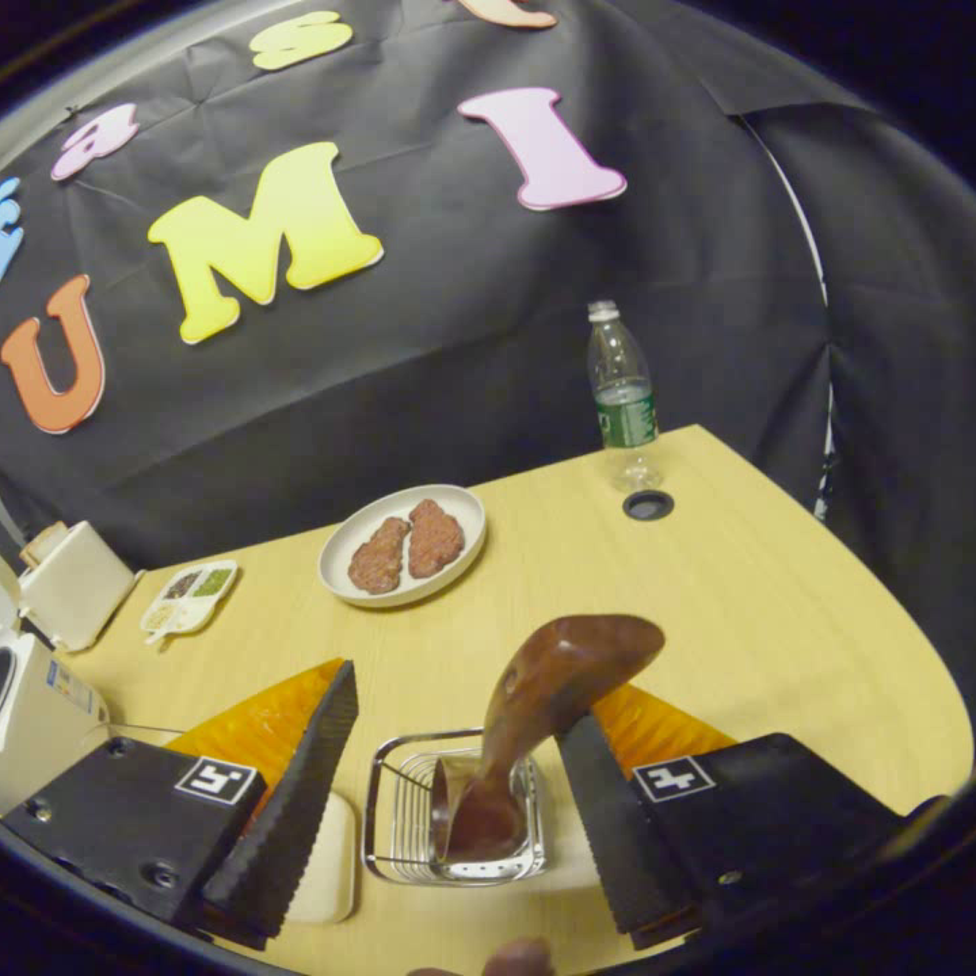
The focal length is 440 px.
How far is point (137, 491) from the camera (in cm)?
67.1
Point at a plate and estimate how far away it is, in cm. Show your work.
Location: (450, 496)
Opposite edges: (323, 581), (484, 512)
Size in the image = sqrt((484 - 323)**2 + (581 - 512)**2) = 175 px
Real size ~ 19.3 cm
Distance from the camera = focal length * real size / size in the image = 440 * 19.3 / 175 = 48.5 cm
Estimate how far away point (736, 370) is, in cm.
56.3
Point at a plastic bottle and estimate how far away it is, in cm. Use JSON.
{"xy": [620, 374], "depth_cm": 36.5}
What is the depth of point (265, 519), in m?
0.70
